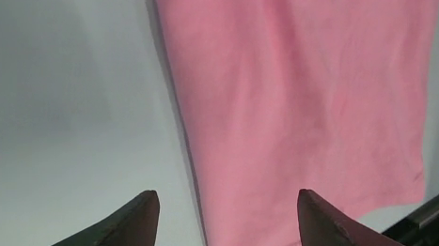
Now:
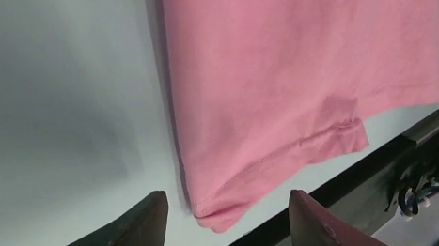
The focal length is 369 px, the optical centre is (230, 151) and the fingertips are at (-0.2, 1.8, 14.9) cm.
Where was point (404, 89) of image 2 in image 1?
[385, 195]
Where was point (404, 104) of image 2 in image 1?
[388, 205]
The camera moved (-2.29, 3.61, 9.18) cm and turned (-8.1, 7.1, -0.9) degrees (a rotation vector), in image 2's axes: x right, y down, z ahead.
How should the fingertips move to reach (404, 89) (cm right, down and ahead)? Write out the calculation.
Match in image 1: (385, 195)
Lens distortion: small
Corrected for the turn = (385, 195) rotated by (8.1, -7.1, 0.9) degrees = (332, 144)
Parallax in x = 332 − 404 = -72 px
Pixels from centre = 332 − 230 = 102 px
Depth = (focal length × move right − pixels from centre × move ahead) / parallax = (369 × (-2.29) − 102 × 9.18) / (-72) = (-845.01 − 936.36) / (-72) = -1781.37 / (-72) = 24.7 cm
Right of the camera ≈ 11.8 cm
Down from the camera ≈ -4.2 cm
From the fingertips = (right, down, depth) − fingertips = (11.8, -4.2, 24.7) − (-0.2, 1.8, 14.9) = (12.0, -6.0, 9.8) cm
Between the fingers? no
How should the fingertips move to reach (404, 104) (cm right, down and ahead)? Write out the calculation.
Match in image 1: (388, 205)
Lens distortion: small
Corrected for the turn = (388, 205) rotated by (8.1, -7.1, 0.9) degrees = (335, 153)
Parallax in x = 335 − 404 = -69 px
Pixels from centre = 335 − 230 = 105 px
Depth = (focal length × move right − pixels from centre × move ahead) / parallax = (369 × (-2.29) − 105 × 9.18) / (-69) = (-845.01 − 963.9) / (-69) = -1808.91 / (-69) = 26.2 cm
Right of the camera ≈ 12.5 cm
Down from the camera ≈ -3.4 cm
From the fingertips = (right, down, depth) − fingertips = (12.5, -3.4, 26.2) − (-0.2, 1.8, 14.9) = (12.7, -5.2, 11.3) cm
Between the fingers? no
